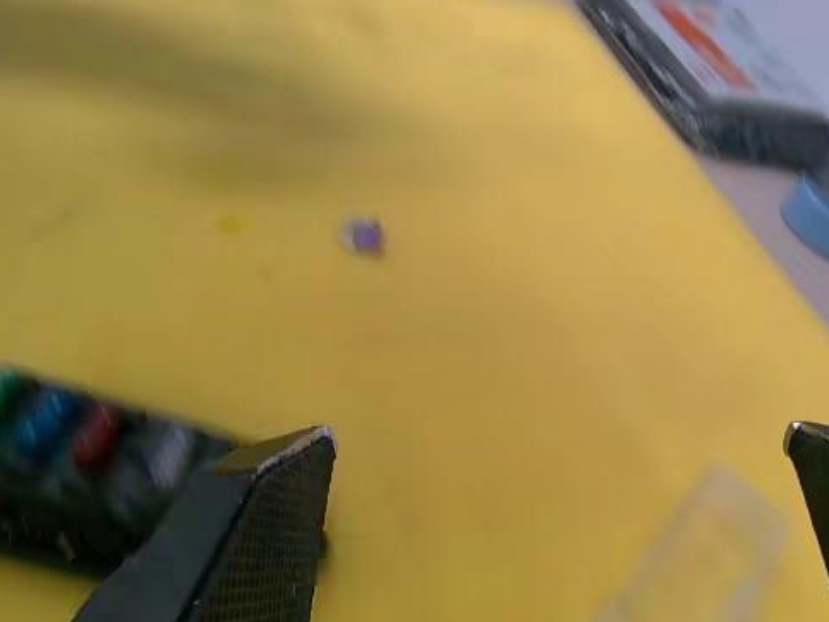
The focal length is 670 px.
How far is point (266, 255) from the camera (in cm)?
27.4
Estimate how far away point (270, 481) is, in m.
0.076
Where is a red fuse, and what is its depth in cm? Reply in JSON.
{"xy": [100, 432], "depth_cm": 17.0}
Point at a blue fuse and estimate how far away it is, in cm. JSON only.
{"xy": [40, 432], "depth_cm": 16.4}
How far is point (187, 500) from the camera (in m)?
0.071
